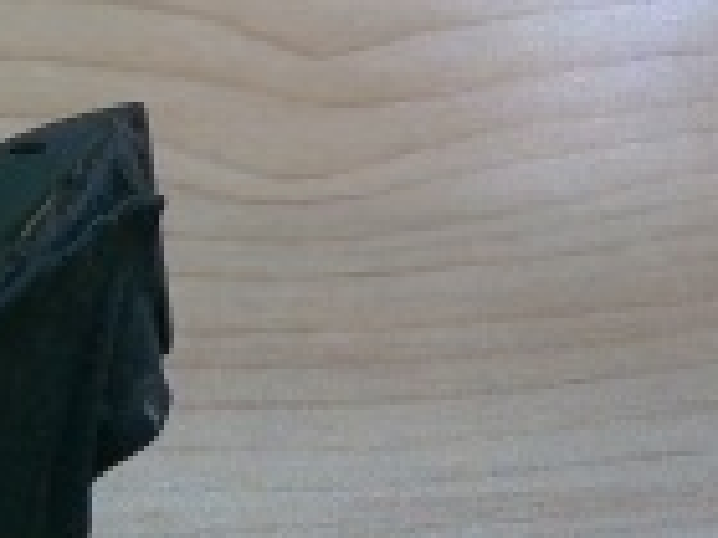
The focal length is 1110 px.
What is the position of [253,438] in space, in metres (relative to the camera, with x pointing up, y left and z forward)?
(-0.019, 0.011, 0.131)

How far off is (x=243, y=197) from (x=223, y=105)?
0.71 inches

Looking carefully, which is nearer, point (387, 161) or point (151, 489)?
point (151, 489)

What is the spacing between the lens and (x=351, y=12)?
17.6 centimetres

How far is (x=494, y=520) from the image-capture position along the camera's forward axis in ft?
0.41

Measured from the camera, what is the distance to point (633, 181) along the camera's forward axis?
0.15 meters

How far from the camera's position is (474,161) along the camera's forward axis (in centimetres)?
15.7

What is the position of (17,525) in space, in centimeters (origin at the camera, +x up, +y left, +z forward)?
(-1.6, 2.1, 7.6)

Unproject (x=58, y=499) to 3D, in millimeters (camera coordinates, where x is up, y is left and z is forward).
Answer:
(-15, 20, 81)

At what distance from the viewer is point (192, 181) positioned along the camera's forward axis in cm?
15.4

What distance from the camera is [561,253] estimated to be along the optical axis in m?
0.15

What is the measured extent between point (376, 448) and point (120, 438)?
4.4cm

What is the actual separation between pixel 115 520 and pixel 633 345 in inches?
2.48

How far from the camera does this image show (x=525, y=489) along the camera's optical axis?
0.13m

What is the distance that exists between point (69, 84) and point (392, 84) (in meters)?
0.05

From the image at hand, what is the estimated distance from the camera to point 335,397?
0.13 m

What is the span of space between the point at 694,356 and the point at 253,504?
5.6 cm

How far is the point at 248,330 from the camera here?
5.48 inches

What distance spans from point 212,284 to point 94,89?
4.0 centimetres
